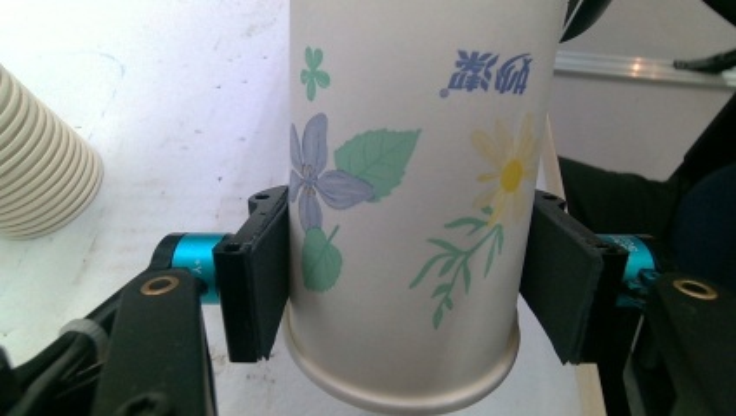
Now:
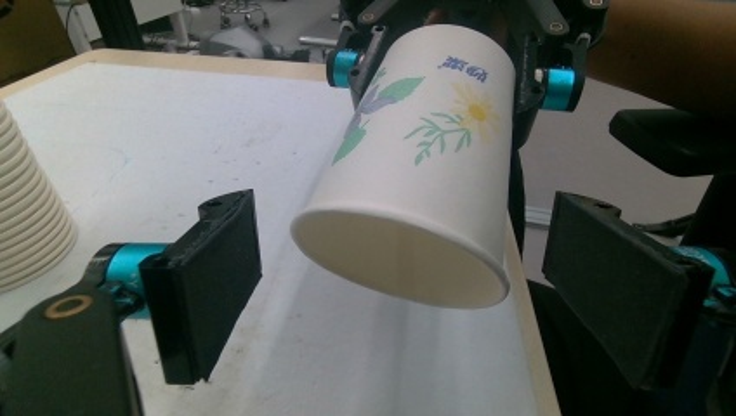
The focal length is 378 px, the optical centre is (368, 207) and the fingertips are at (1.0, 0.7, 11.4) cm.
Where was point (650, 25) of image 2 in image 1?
out of view
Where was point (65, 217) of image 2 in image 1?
[84, 150]
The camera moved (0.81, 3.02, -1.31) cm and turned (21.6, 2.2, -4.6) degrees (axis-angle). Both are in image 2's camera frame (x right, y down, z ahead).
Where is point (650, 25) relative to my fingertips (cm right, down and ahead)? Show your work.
In image 1: out of view, so can't triangulate
Estimated depth ≈ 25.5 cm
Right of the camera ≈ 19.2 cm
Down from the camera ≈ -12.5 cm
Offset = (right, down, depth) − fingertips = (19.2, -12.5, 25.5) − (1.0, 0.7, 11.4) = (18.2, -13.2, 14.1) cm
Is that point where the fingertips would close? no
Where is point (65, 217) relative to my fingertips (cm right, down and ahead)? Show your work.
In image 1: (84, 150)
Lens distortion: small
Without the rotation = (84, 150) rotated by (-21.6, -2.2, 4.6) degrees = (59, 270)
Disparity in y = 270 − 217 = 53 px
Pixels from centre = 270 − 207 = 63 px
Depth = (focal length × move down − pixels from centre × move ahead) / disparity = (378 × 3.02 − 63 × (-1.31)) / 53 = (1141.56 − (-82.53)) / 53 = 1224.09 / 53 = 23.1 cm
Right of the camera ≈ -18.8 cm
Down from the camera ≈ 0.6 cm
Offset = (right, down, depth) − fingertips = (-18.8, 0.6, 23.1) − (1.0, 0.7, 11.4) = (-19.8, -0.1, 11.7) cm
Is that point where the fingertips would close? no
